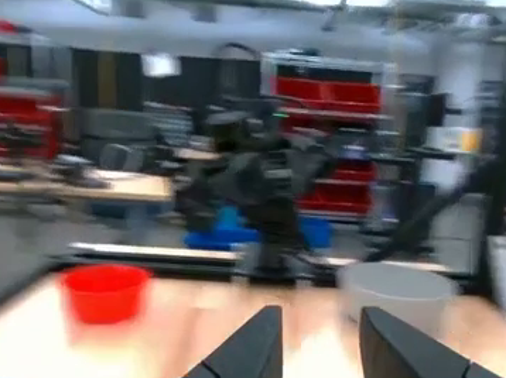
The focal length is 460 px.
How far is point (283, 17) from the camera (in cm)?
468.4
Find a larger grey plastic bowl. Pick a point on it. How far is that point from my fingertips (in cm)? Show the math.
Where the fingertips would meet: pixel (325, 331), depth ≈ 11.0 cm
Larger grey plastic bowl: pixel (393, 284), depth ≈ 73.1 cm
Ahead = object depth - fingertip depth = 73.1 - 11.0 = 62.1 cm
Right of the fingertips ≈ 16.7 cm
Down from the fingertips ≈ 3.3 cm
Straight-line distance = √(ahead² + right² + down²) = √(62.1² + 16.7² + 3.3²) = 64.4 cm
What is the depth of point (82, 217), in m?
3.07
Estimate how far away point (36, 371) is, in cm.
48.8
